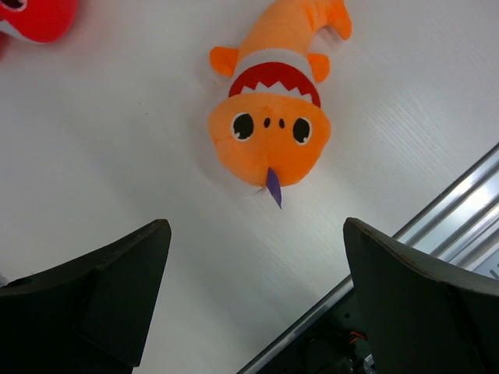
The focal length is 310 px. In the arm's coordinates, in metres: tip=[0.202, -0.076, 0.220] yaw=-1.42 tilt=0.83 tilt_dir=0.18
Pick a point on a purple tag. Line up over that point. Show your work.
Purple tag: pixel (273, 181)
Spot straight below the gripper: (262, 196)
Error right in the image ≈ 0.011 m
Error up in the image ≈ 0.020 m
Image right, in the arm's axes = (cos(yaw), sin(yaw)) = (cos(-1.42), sin(-1.42)) = (0.150, -0.989)
Image up, in the arm's axes = (-sin(yaw), cos(yaw)) = (0.989, 0.150)
Move = error right × image right + error up × image up = 0.011 × (0.150, -0.989) + 0.020 × (0.989, 0.150) = (0.021, -0.008) m
Target = tip + move = (0.202, -0.076) + (0.021, -0.008) = (0.223, -0.084) m
Length of the move = √(0.021² + (-0.008)²) = 0.022 m
Lined up already (within 0.02 m)? 0.022 ≥ 0.02, so no
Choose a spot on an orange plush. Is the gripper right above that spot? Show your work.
Orange plush: pixel (270, 128)
Spot straight below the gripper: (262, 196)
Error right in the image ≈ 0.009 m
Error up in the image ≈ 0.064 m
Image right, in the arm's axes = (cos(yaw), sin(yaw)) = (cos(-1.42), sin(-1.42)) = (0.150, -0.989)
Image up, in the arm's axes = (-sin(yaw), cos(yaw)) = (0.989, 0.150)
Move = error right × image right + error up × image up = 0.009 × (0.150, -0.989) + 0.064 × (0.989, 0.150) = (0.065, 0.001) m
Target = tip + move = (0.202, -0.076) + (0.065, 0.001) = (0.267, -0.075) m
Length of the move = √(0.065² + 0.001²) = 0.065 m
Lined up (within 0.02 m)? 0.065 ≥ 0.02, so no
